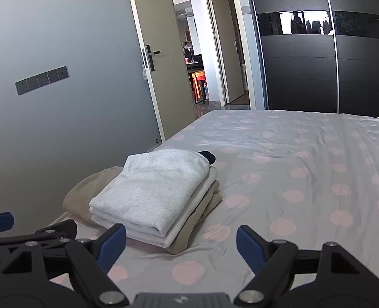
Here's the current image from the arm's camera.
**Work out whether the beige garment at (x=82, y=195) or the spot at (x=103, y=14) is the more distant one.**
The spot at (x=103, y=14) lies farther out.

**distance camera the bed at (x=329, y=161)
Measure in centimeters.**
The camera is 83.4 cm from the bed at (x=329, y=161).

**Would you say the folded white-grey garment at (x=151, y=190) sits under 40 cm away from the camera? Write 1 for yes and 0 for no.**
0

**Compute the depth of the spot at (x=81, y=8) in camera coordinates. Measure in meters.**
Its depth is about 1.475 m.

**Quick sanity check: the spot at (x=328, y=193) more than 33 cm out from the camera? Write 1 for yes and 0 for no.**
1

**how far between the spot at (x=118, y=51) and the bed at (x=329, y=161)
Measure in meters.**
About 1.799 m.

